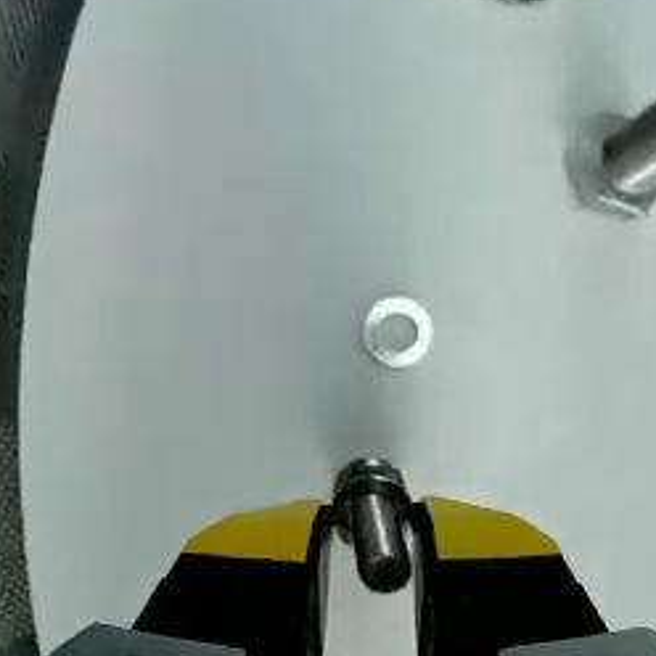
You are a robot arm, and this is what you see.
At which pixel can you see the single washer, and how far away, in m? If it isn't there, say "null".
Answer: column 398, row 329, 0.159 meters
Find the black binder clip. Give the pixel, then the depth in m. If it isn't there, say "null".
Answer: null
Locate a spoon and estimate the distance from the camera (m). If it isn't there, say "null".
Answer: null
